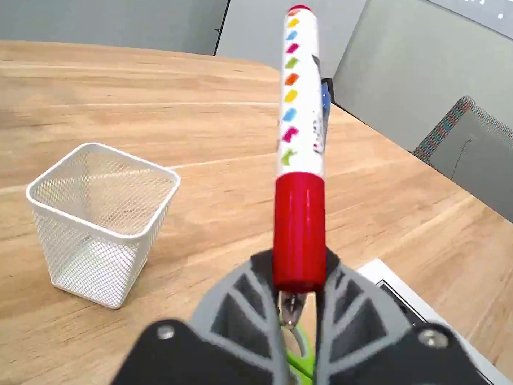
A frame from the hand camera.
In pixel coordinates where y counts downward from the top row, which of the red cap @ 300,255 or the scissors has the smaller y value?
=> The red cap
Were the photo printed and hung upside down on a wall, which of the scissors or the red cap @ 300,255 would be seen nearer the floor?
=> The red cap
